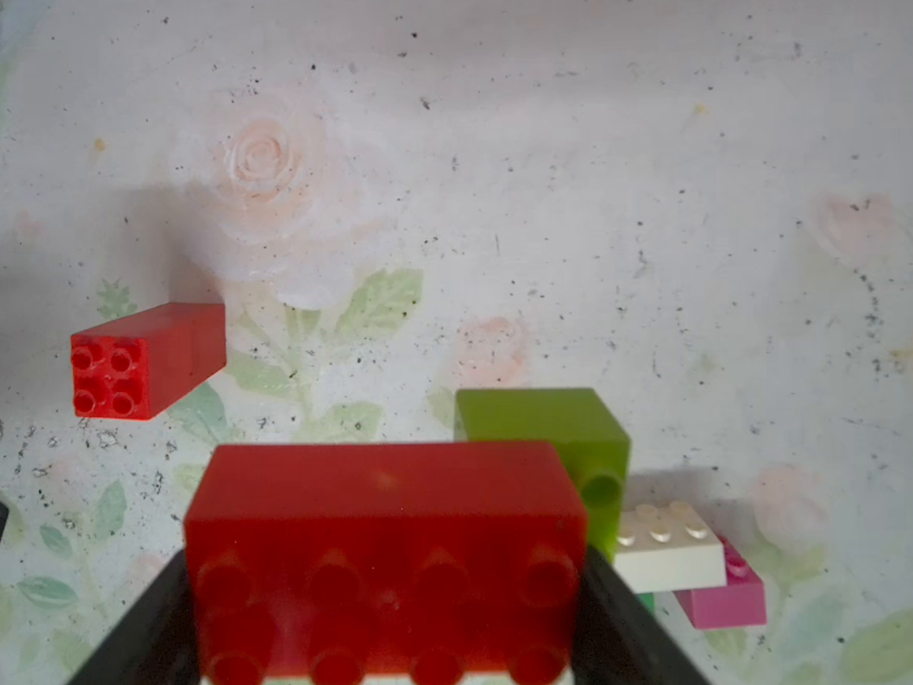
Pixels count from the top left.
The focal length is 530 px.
Length of the straight line joining the red lego brick @ [378, 559] and the lime brick @ [561, 415]? approx. 0.051 m
For the lime brick @ [561, 415] and the red lego brick @ [378, 559], which is farther from the camera? the lime brick
